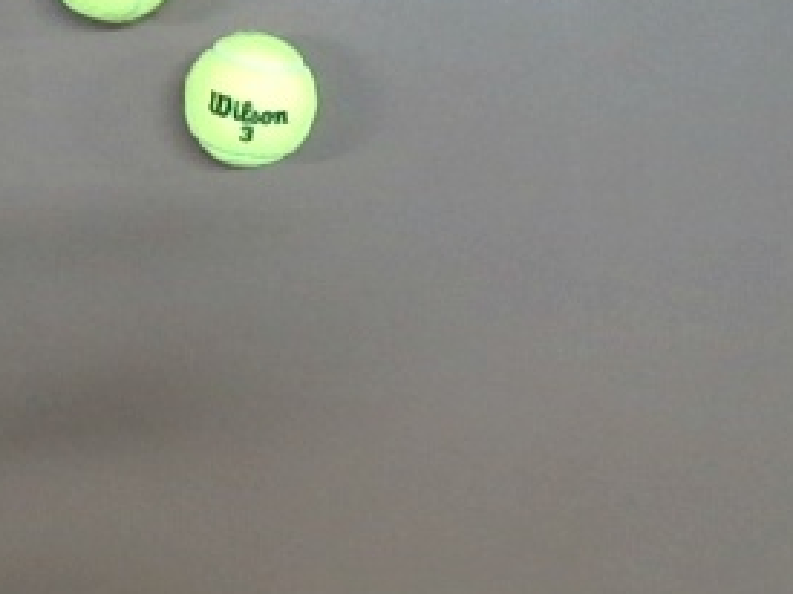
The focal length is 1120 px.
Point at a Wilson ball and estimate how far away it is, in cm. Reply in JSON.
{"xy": [249, 99], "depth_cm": 54.6}
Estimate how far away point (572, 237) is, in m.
0.624
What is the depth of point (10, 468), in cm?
65.3
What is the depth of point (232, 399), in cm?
64.5
